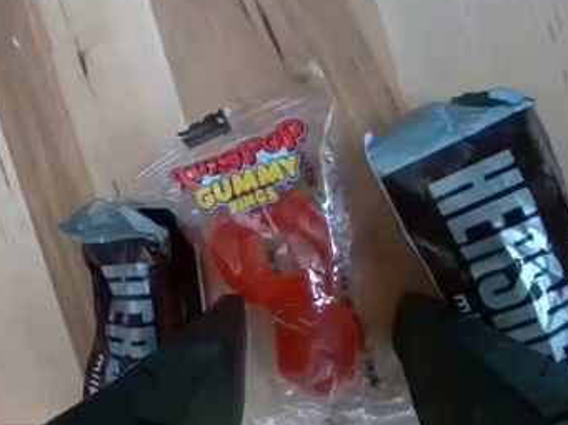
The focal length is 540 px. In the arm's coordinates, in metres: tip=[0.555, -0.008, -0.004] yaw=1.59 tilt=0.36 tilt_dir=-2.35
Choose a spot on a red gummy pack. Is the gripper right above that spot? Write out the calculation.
Red gummy pack: at (280, 284)
Where the gripper would land: (332, 316)
Gap right in the image ≈ -0.007 m
Gap up in the image ≈ 0.009 m
Image right, in the arm's axes = (cos(yaw), sin(yaw)) = (cos(1.59), sin(1.59)) = (-0.019, 1.000)
Image up, in the arm's axes = (-sin(yaw), cos(yaw)) = (-1.000, -0.019)
Move = gap right × image right + gap up × image up = -0.007 × (-0.019, 1.000) + 0.009 × (-1.000, -0.019) = (-0.009, -0.007) m
New position = tip + move = (0.555, -0.008) + (-0.009, -0.007) = (0.546, -0.015) m
Distance to move = √((-0.009)² + (-0.007)²) = 0.011 m
Lined up (within 0.02 m)? 0.011 < 0.02, so yes
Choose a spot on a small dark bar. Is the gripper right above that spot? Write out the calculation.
Small dark bar: at (135, 299)
Where the gripper would land: (332, 316)
Gap right in the image ≈ -0.033 m
Gap up in the image ≈ 0.006 m
Image right, in the arm's axes = (cos(yaw), sin(yaw)) = (cos(1.59), sin(1.59)) = (-0.019, 1.000)
Image up, in the arm's axes = (-sin(yaw), cos(yaw)) = (-1.000, -0.019)
Move = gap right × image right + gap up × image up = -0.033 × (-0.019, 1.000) + 0.006 × (-1.000, -0.019) = (-0.005, -0.033) m
New position = tip + move = (0.555, -0.008) + (-0.005, -0.033) = (0.550, -0.041) m
Distance to move = √((-0.005)² + (-0.033)²) = 0.033 m
Lined up (within 0.02 m)? 0.033 ≥ 0.02, so no
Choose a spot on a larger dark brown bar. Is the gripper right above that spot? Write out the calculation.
Larger dark brown bar: at (522, 240)
Where the gripper would land: (332, 316)
Gap right in the image ≈ 0.032 m
Gap up in the image ≈ 0.018 m
Image right, in the arm's axes = (cos(yaw), sin(yaw)) = (cos(1.59), sin(1.59)) = (-0.019, 1.000)
Image up, in the arm's axes = (-sin(yaw), cos(yaw)) = (-1.000, -0.019)
Move = gap right × image right + gap up × image up = 0.032 × (-0.019, 1.000) + 0.018 × (-1.000, -0.019) = (-0.019, 0.032) m
New position = tip + move = (0.555, -0.008) + (-0.019, 0.032) = (0.536, 0.024) m
Distance to move = √((-0.019)² + 0.032²) = 0.037 m
Lined up (within 0.02 m)? 0.037 ≥ 0.02, so no
